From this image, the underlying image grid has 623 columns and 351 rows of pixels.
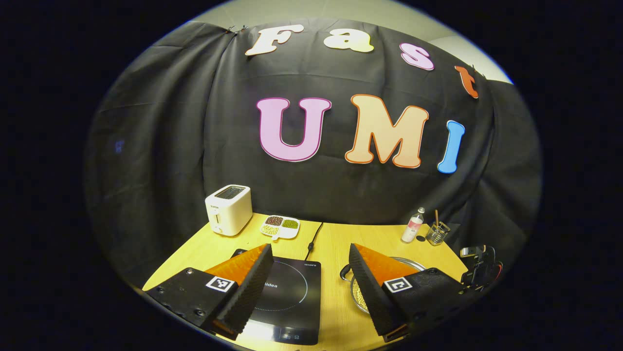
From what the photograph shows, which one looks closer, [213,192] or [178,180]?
[178,180]

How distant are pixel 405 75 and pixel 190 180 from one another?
3.749 ft

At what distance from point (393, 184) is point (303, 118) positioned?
0.49 meters

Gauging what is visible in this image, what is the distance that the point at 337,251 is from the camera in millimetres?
528

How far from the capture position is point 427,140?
54.0 centimetres

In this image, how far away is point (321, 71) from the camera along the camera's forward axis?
0.51 m

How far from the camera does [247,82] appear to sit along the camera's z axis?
0.55 metres

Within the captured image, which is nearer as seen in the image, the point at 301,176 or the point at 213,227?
the point at 213,227

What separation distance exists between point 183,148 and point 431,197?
1252 mm

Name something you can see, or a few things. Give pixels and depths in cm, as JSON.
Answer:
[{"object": "toaster", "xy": [229, 208], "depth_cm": 47.3}, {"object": "divided dish", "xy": [281, 227], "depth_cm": 61.9}]

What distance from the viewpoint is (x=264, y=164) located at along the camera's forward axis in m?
0.66

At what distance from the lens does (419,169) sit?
0.59 metres

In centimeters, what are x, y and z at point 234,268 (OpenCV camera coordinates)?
(-5.8, 7.7, 8.8)

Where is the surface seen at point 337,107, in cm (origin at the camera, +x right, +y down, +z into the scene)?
(10.1, -31.2, 54.7)

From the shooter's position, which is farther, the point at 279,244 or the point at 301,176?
the point at 301,176

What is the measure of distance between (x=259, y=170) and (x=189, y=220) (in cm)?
49.3

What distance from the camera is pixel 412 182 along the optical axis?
0.61m

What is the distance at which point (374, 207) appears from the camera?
66.9 cm
